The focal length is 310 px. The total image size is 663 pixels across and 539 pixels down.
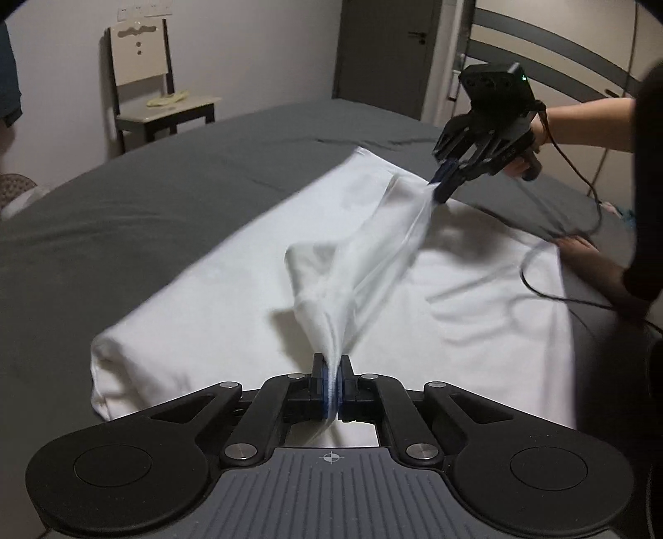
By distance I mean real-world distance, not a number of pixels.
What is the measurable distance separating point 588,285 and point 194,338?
0.465m

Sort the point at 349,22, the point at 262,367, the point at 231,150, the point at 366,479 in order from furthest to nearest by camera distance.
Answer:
the point at 349,22 → the point at 231,150 → the point at 262,367 → the point at 366,479

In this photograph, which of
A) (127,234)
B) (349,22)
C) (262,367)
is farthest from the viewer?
(349,22)

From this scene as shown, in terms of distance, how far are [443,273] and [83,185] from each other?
53.1cm

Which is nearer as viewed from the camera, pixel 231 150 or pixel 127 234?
pixel 127 234

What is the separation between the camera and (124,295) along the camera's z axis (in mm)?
230

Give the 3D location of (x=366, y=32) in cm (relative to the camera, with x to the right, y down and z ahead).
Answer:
(29.3, -213.9, 194.6)

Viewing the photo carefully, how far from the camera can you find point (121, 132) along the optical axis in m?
1.105

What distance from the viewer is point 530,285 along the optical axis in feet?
0.991

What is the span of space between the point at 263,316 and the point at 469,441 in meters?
0.192

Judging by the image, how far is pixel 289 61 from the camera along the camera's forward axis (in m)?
1.789

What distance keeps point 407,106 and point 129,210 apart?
8.258ft

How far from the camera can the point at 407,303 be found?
0.844 feet

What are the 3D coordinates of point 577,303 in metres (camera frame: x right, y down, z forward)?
(0.294, 0.015, 0.291)

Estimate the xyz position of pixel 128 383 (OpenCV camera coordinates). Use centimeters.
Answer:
(-13.9, 6.4, 17.7)

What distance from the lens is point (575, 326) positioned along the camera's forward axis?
0.263 metres

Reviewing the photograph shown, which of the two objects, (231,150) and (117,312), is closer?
(117,312)

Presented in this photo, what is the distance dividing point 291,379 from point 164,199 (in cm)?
33.5

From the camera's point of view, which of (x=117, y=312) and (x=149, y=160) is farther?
(x=149, y=160)

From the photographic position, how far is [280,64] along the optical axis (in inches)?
68.74

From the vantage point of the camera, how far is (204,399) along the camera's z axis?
0.273 ft

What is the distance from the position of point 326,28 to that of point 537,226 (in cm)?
245.3

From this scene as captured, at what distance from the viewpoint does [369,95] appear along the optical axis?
91.48 inches
